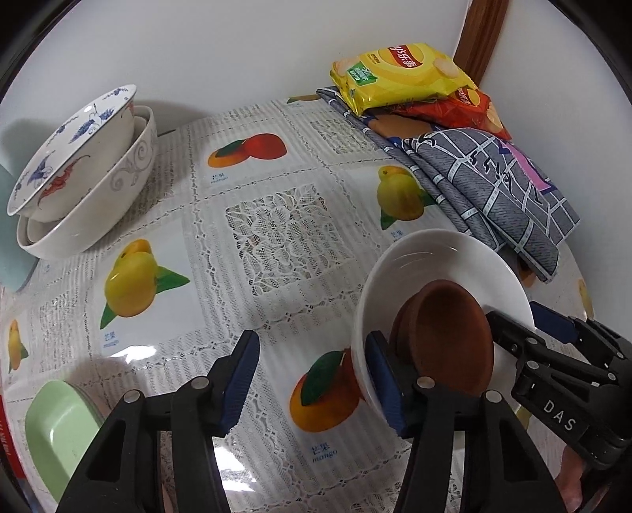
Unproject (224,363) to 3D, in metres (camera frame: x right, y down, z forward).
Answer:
(-0.034, 0.035, 0.086)

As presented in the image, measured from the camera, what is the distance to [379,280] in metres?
0.117

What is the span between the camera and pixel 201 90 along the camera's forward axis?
23.2 centimetres

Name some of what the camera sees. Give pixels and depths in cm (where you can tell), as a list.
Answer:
- pale green dish (59, 434)
- light blue jug (8, 236)
- white bowl (442, 257): 13.4 cm

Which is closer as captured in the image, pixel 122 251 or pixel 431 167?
pixel 122 251

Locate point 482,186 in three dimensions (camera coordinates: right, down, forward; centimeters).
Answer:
(14.6, -7.6, 16.1)

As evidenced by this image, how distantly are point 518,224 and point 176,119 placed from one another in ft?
1.367

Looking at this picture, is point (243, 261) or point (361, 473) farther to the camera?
point (243, 261)

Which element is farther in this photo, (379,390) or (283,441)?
(283,441)

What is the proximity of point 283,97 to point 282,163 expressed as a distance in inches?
6.76

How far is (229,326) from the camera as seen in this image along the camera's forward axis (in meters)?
0.153

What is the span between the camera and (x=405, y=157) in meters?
0.222

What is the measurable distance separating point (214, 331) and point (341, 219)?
0.129 metres

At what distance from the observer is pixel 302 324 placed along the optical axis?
0.157m

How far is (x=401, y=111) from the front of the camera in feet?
0.849

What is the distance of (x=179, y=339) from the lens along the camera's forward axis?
14.5 centimetres

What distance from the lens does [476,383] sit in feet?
0.338

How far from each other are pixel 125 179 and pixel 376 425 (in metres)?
0.256
